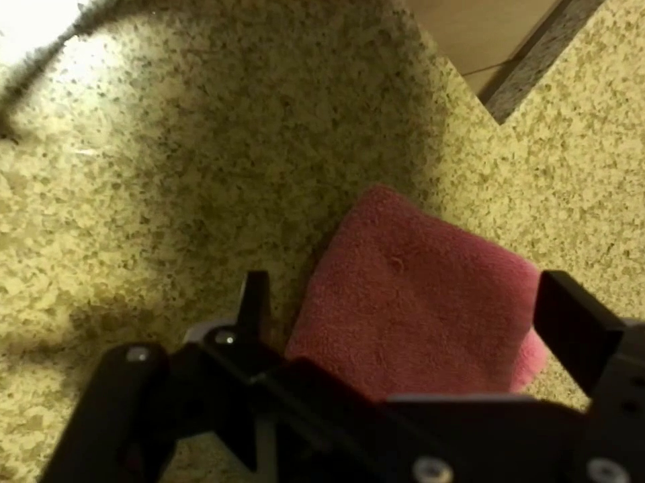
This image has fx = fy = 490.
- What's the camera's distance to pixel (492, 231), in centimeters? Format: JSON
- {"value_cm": 30.0}
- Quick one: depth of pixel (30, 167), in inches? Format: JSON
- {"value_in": 8.0}
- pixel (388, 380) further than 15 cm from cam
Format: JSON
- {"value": true}
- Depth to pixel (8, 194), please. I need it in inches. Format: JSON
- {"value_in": 7.9}
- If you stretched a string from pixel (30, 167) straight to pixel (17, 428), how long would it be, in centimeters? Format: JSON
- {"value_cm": 11.2}
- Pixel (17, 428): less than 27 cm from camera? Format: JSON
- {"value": true}
